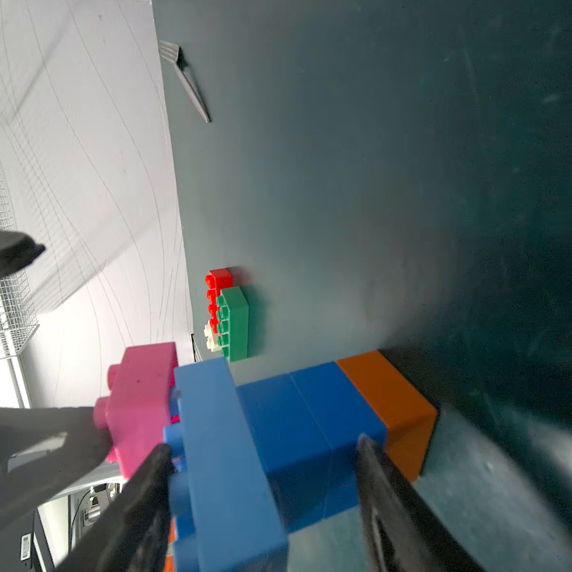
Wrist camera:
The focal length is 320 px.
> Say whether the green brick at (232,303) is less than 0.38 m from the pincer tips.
Yes
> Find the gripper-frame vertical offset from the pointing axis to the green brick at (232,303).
0.055 m down
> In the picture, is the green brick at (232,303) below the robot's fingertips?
No
